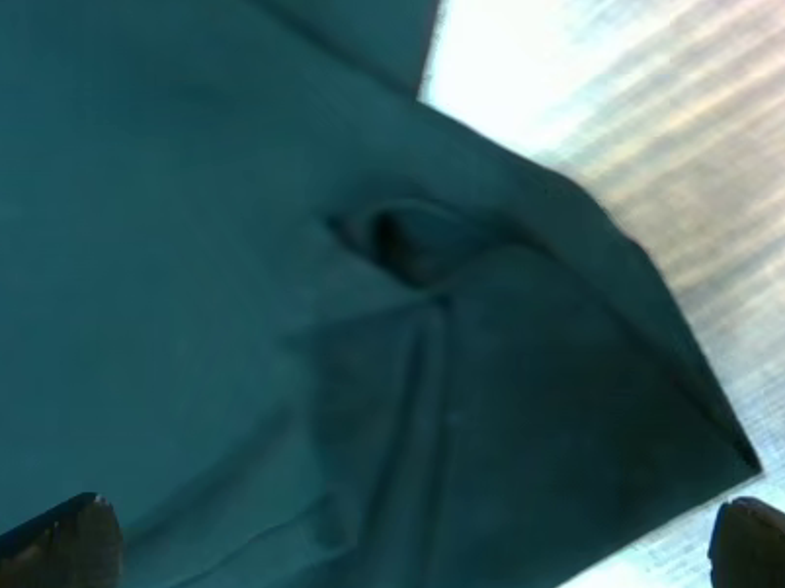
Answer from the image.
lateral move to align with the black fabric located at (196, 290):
Left by 7.4 cm
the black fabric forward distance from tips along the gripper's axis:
12.2 cm
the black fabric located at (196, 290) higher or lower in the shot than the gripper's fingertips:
Higher
